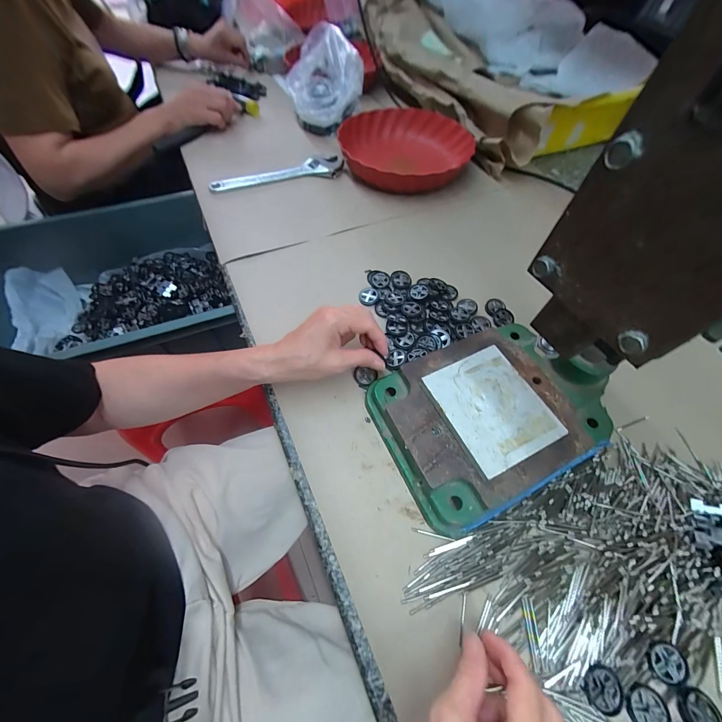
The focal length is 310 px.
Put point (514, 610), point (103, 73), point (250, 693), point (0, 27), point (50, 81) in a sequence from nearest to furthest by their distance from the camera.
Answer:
1. point (514, 610)
2. point (250, 693)
3. point (0, 27)
4. point (50, 81)
5. point (103, 73)

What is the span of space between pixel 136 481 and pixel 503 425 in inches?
17.20

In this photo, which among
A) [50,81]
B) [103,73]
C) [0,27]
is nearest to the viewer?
[0,27]

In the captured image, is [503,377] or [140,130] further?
[140,130]

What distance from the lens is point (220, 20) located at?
736mm

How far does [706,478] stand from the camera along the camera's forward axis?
0.31 m

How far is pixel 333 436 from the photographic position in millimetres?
327

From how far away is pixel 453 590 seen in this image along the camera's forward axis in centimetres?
25.9

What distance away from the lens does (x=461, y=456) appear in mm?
279

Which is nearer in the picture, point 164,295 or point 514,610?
point 514,610

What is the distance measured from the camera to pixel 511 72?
0.70 meters

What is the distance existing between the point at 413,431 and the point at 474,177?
49.1 cm

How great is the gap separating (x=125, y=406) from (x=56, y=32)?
659 millimetres

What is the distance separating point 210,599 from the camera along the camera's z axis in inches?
13.82

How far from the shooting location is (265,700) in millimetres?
339

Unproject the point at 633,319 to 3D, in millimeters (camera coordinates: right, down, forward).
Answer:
(123, -19, 139)

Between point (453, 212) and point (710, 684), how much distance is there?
61.5cm

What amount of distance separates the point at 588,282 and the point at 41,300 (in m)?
0.92

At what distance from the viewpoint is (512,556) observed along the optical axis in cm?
27.3

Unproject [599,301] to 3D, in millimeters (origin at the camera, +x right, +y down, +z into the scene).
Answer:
(114, -28, 148)

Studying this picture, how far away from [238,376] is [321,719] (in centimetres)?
39.7

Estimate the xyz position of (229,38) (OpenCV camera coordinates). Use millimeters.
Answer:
(-318, -778, 743)

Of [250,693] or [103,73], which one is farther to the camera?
[103,73]
